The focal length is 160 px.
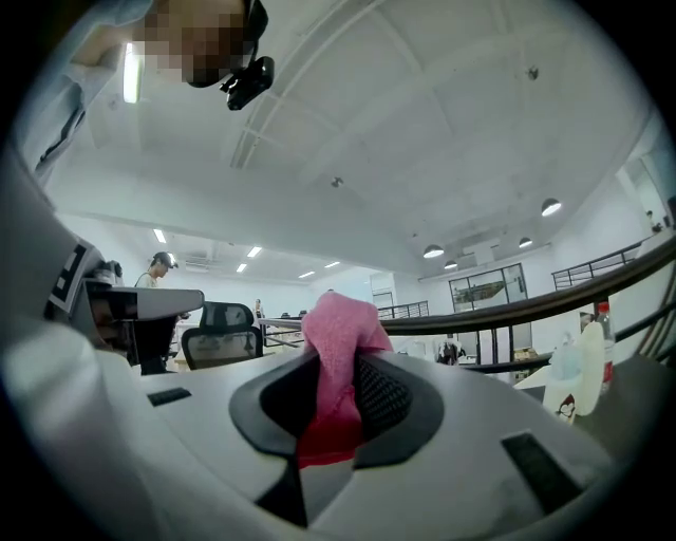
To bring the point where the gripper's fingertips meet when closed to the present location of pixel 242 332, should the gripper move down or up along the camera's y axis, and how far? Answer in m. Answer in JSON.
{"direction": "down", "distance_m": 0.350}

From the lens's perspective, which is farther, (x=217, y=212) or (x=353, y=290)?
(x=353, y=290)

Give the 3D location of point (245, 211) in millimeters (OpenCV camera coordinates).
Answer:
(-1485, -882, 2230)

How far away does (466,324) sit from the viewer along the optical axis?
0.490 meters

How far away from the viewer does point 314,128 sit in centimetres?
193.1

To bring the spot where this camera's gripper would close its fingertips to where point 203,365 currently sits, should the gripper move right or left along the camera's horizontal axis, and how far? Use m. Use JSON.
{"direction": "left", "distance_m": 0.692}

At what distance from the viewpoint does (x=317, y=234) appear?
10.417ft

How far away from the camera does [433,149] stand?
2.354 metres

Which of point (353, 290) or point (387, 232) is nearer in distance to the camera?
point (387, 232)

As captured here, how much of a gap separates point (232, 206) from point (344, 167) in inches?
84.47

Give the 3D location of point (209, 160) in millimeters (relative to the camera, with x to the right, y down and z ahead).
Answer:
(-2057, -1705, 1809)

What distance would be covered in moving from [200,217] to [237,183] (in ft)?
2.716

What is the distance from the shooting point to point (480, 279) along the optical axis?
19.481 feet

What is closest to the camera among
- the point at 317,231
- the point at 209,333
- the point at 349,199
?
the point at 209,333

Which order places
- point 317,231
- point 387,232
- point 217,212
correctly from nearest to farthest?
1. point 217,212
2. point 317,231
3. point 387,232

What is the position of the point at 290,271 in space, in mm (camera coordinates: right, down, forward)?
(-2084, 151, 6664)

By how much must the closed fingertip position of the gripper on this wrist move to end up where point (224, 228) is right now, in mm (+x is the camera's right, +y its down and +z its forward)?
(-1669, -618, 1884)

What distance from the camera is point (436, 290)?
23.755ft

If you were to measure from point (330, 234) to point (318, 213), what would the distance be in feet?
1.627

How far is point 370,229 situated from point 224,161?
3.781 m

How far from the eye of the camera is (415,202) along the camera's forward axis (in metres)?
3.926

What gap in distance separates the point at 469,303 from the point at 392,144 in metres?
7.495

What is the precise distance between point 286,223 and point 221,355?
2.423 m

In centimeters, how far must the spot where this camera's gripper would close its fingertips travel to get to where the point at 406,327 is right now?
68.0

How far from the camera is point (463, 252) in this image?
5353 mm

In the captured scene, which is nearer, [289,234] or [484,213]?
[289,234]

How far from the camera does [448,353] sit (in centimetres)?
633.4
